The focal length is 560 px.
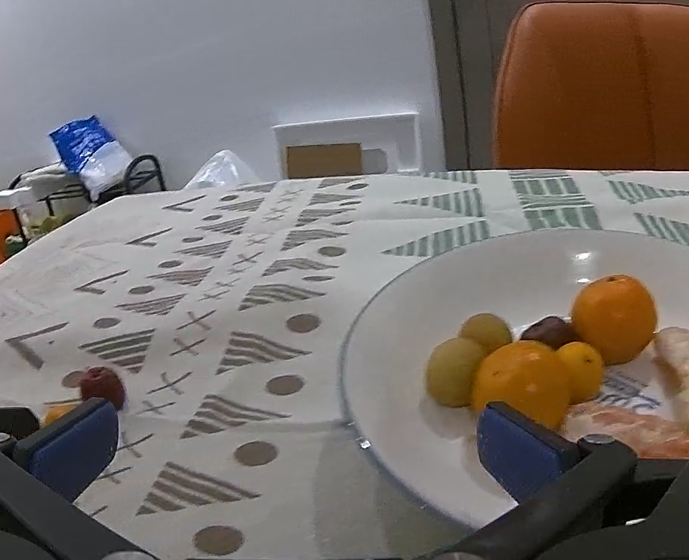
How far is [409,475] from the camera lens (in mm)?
166

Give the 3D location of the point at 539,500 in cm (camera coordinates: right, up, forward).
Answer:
(2.8, -3.1, 7.2)

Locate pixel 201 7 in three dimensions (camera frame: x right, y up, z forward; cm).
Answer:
(-45.4, 89.2, 164.4)

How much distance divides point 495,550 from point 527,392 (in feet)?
0.463

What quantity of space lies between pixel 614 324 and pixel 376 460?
0.416ft

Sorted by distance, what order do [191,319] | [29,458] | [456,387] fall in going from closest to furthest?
[29,458] < [456,387] < [191,319]

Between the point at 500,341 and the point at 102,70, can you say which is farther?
the point at 102,70

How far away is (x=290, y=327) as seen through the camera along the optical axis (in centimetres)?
30.6

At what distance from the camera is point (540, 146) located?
643mm

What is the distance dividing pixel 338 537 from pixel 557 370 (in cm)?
9.9

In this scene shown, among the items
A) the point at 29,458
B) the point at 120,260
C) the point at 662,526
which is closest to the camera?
the point at 662,526

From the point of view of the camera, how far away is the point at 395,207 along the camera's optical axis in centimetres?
44.3

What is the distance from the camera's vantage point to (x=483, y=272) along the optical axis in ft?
0.919

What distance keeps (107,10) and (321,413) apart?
1.960 meters

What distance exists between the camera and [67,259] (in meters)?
0.462

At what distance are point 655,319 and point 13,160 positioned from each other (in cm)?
248.7

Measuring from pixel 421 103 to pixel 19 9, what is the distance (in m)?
1.598

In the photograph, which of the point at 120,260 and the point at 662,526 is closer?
the point at 662,526

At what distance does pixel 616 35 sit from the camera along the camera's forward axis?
65.9 cm

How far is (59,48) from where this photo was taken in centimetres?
181.2

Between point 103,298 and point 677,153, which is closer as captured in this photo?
point 103,298

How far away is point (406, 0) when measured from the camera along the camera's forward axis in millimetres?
1508

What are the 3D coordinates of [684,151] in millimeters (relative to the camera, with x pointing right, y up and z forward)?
(477, 173, 665)
